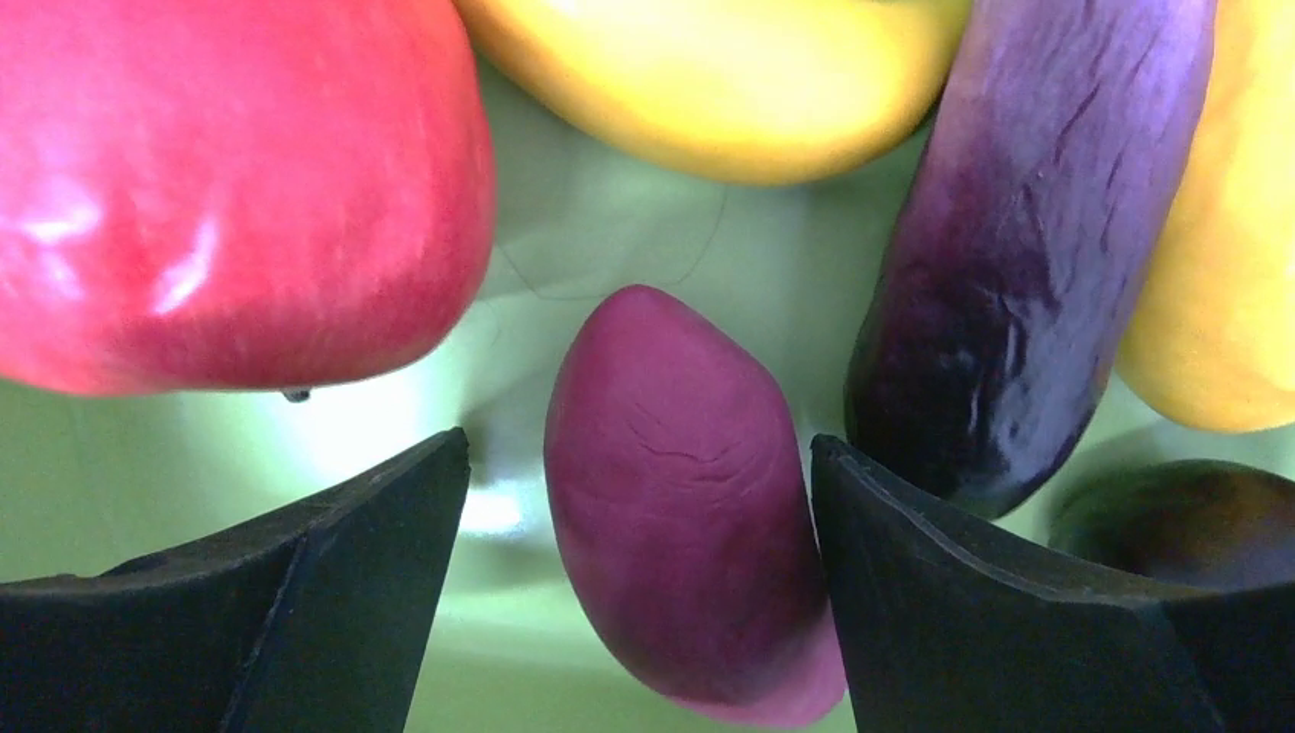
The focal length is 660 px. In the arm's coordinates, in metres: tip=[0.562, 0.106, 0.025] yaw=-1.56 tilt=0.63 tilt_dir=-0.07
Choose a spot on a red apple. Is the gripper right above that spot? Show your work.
Red apple: at (231, 184)
Spot straight below the gripper: (633, 446)
Offset right in the image ≈ -0.046 m
Offset up in the image ≈ 0.056 m
Image right, in the arm's axes = (cos(yaw), sin(yaw)) = (cos(-1.56), sin(-1.56)) = (0.011, -1.000)
Image up, in the arm's axes = (-sin(yaw), cos(yaw)) = (1.000, 0.011)
Move = offset right · image right + offset up · image up = -0.046 · (0.011, -1.000) + 0.056 · (1.000, 0.011) = (0.055, 0.047) m
Target = tip + move = (0.562, 0.106) + (0.055, 0.047) = (0.617, 0.153) m
Distance to move = √(0.055² + 0.047²) = 0.072 m
Lined up (within 0.02 m)? 0.072 ≥ 0.02, so no
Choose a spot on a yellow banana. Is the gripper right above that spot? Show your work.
Yellow banana: at (718, 78)
Spot straight below the gripper: (633, 446)
Offset right in the image ≈ 0.013 m
Offset up in the image ≈ 0.073 m
Image right, in the arm's axes = (cos(yaw), sin(yaw)) = (cos(-1.56), sin(-1.56)) = (0.011, -1.000)
Image up, in the arm's axes = (-sin(yaw), cos(yaw)) = (1.000, 0.011)
Move = offset right · image right + offset up · image up = 0.013 · (0.011, -1.000) + 0.073 · (1.000, 0.011) = (0.073, -0.012) m
Target = tip + move = (0.562, 0.106) + (0.073, -0.012) = (0.635, 0.094) m
Distance to move = √(0.073² + (-0.012)²) = 0.074 m
Lined up (within 0.02 m)? 0.074 ≥ 0.02, so no
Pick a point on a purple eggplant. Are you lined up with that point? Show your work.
Purple eggplant: at (1025, 260)
Spot straight below the gripper: (633, 446)
Offset right in the image ≈ 0.062 m
Offset up in the image ≈ 0.044 m
Image right, in the arm's axes = (cos(yaw), sin(yaw)) = (cos(-1.56), sin(-1.56)) = (0.011, -1.000)
Image up, in the arm's axes = (-sin(yaw), cos(yaw)) = (1.000, 0.011)
Move = offset right · image right + offset up · image up = 0.062 · (0.011, -1.000) + 0.044 · (1.000, 0.011) = (0.045, -0.062) m
Target = tip + move = (0.562, 0.106) + (0.045, -0.062) = (0.607, 0.044) m
Distance to move = √(0.045² + (-0.062)²) = 0.077 m
Lined up (within 0.02 m)? 0.077 ≥ 0.02, so no
